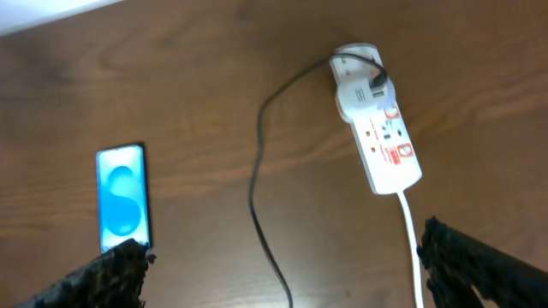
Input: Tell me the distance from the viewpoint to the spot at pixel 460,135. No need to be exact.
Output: 38 cm
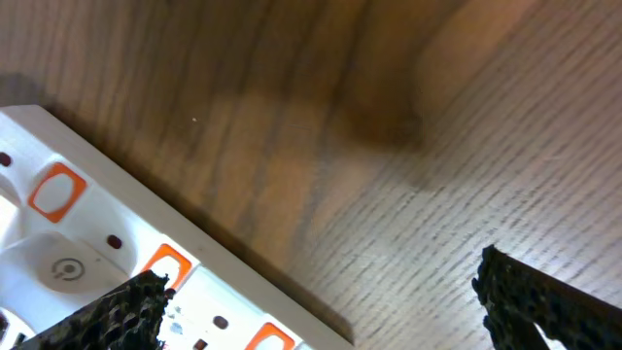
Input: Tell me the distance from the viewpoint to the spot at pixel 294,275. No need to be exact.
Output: 15 cm
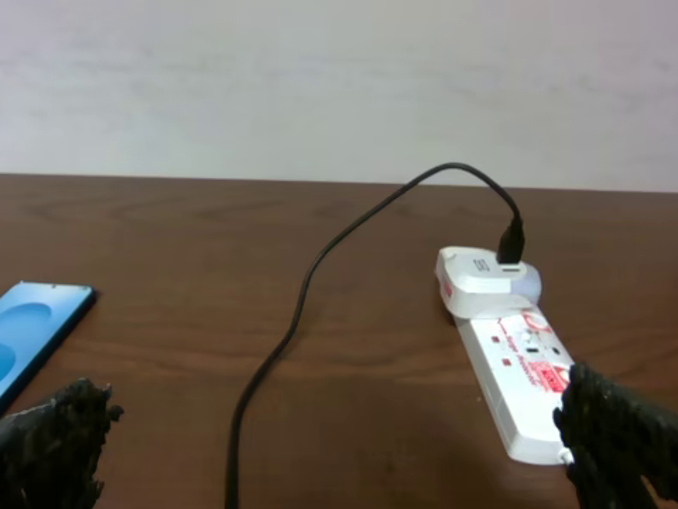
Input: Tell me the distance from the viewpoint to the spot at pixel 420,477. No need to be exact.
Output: 26 cm
